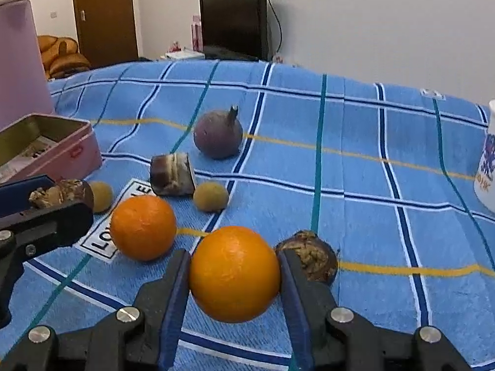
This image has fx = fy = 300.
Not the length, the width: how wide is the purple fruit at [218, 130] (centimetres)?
4.9 cm
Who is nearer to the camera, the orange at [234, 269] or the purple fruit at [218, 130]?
the orange
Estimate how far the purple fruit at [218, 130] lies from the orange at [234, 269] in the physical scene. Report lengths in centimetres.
20.6 cm
